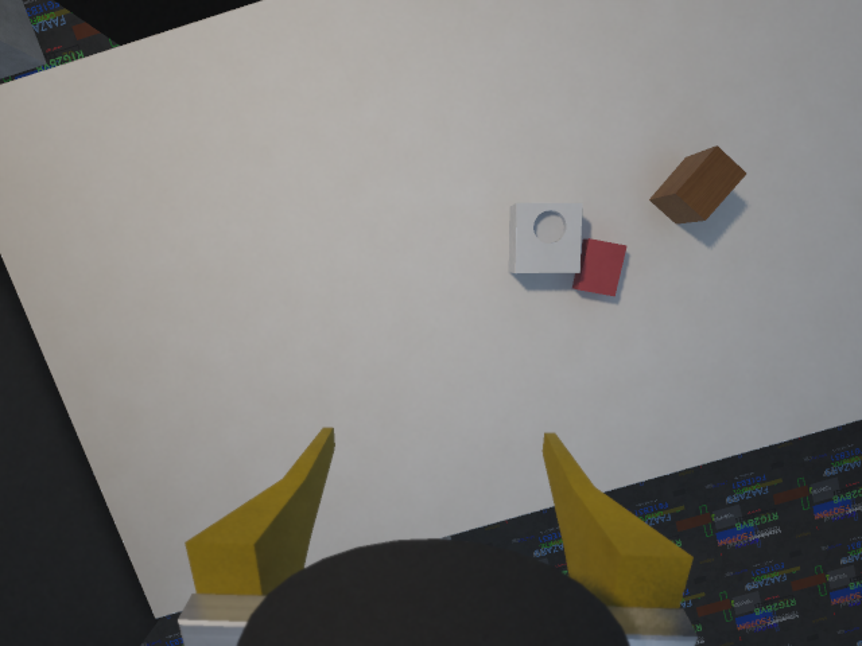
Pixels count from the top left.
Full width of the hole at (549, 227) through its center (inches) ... 1.2
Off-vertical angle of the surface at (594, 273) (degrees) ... 90
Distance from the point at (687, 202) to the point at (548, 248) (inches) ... 4.8
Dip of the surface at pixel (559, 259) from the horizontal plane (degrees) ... 0
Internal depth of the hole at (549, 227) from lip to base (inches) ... 0.4
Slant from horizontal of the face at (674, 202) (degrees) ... 89
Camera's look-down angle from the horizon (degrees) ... 82
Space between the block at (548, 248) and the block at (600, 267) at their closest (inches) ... 0.3
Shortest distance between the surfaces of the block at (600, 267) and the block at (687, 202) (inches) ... 2.0
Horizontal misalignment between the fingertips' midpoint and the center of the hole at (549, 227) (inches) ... 5.2
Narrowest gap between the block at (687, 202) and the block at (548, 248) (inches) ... 3.0
